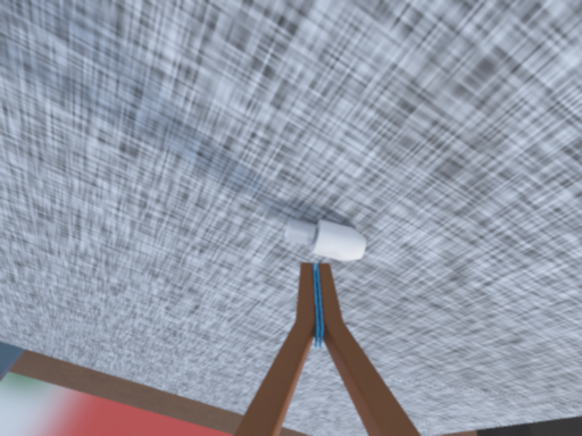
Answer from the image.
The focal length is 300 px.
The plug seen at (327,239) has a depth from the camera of 13 cm.
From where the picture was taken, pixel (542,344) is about 19 cm away.
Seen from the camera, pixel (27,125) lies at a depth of 13 cm.
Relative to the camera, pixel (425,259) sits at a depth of 15 cm.
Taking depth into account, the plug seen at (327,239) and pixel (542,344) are 17 cm apart.
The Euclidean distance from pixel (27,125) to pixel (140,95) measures 6 cm.
